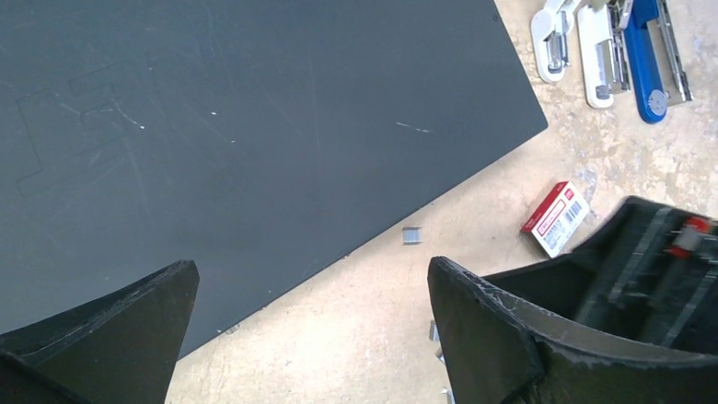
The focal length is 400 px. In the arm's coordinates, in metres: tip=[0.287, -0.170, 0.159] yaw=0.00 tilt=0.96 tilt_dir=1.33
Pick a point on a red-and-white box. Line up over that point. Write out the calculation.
Red-and-white box: pixel (556, 218)
Spot straight below the gripper: (265, 253)
Error right in the picture ≈ 0.273 m
Error up in the picture ≈ 0.029 m
Picture right, in the arm's axes = (cos(yaw), sin(yaw)) = (cos(0.00), sin(0.00)) = (1.000, 0.000)
Picture up, in the arm's axes = (-sin(yaw), cos(yaw)) = (0.000, 1.000)
Move = error right × picture right + error up × picture up = 0.273 × (1.000, 0.000) + 0.029 × (0.000, 1.000) = (0.273, 0.029) m
Target = tip + move = (0.287, -0.170) + (0.273, 0.029) = (0.560, -0.141) m
Length of the move = √(0.273² + 0.029²) = 0.275 m
Lined up to begin with (within 0.02 m)? 0.275 ≥ 0.02, so no
